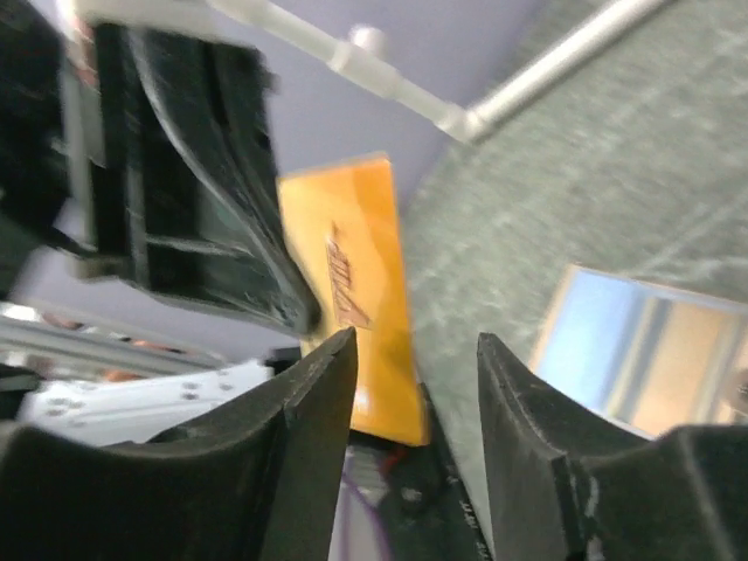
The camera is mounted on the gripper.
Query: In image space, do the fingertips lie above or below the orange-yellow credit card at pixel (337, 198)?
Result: below
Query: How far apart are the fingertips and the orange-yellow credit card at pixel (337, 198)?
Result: about 5.1 centimeters
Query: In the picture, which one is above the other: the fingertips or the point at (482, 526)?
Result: the fingertips
